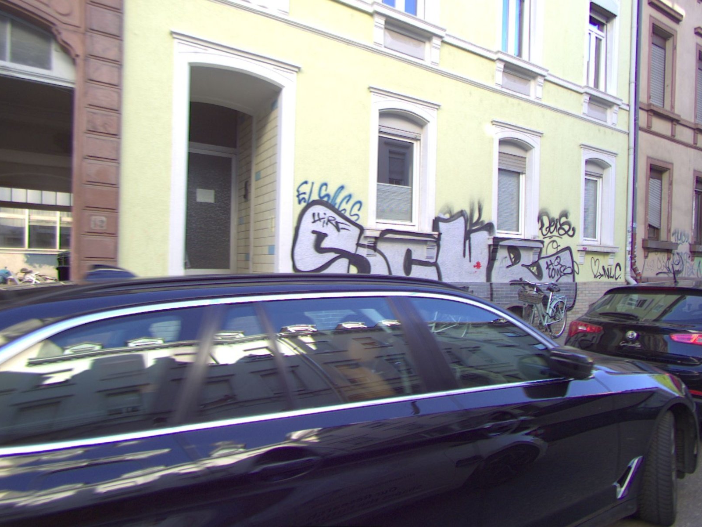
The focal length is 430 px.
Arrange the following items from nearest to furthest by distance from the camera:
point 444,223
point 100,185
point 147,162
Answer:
point 100,185, point 147,162, point 444,223

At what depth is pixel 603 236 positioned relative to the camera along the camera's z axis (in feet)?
33.0

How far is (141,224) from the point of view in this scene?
4.90 m

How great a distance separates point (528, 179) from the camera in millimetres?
8596

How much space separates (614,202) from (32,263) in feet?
72.9

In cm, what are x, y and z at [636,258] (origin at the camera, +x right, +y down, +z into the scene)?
(701, -11, 1083)

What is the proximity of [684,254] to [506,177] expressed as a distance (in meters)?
7.17

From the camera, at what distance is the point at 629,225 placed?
10418 millimetres

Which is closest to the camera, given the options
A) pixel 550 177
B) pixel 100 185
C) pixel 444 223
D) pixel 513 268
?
pixel 100 185

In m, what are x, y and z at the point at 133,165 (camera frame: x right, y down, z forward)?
(-2.48, -1.07, 4.85)

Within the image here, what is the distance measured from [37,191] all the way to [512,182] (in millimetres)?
13981

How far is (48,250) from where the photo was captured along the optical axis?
63.2ft

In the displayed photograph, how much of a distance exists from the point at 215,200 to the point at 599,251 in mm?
8380

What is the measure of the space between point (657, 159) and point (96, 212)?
12.7m

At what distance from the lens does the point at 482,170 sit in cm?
789

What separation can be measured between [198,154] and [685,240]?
42.1 ft

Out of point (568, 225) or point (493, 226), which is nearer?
point (493, 226)

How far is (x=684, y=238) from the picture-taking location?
1220 cm

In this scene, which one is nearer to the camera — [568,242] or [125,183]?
[125,183]

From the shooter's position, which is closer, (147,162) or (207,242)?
(147,162)

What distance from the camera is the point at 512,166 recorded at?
340 inches

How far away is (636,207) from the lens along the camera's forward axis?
1085 centimetres

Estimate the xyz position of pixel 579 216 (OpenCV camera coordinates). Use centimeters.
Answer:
(498, -99, 959)
